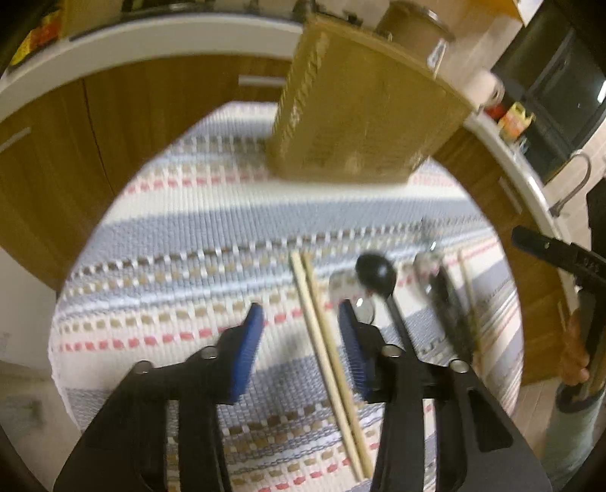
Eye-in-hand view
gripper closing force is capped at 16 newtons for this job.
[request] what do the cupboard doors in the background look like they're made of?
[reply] they look like they're made of brown wood or a wood-look laminate.
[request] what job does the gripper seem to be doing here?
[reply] picking up or sorting utensils
[request] i need the depth for the striped mat near <171, 242>
[reply] 153 millimetres
[request] The spot at <436, 284> or the basket near <360, 117>, farther from camera?
[reply] The spot at <436, 284>
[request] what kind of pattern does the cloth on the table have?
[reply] it has wide grey and white stripes with rows of small red, tan and dark dashes.
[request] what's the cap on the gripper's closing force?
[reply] 16 newtons
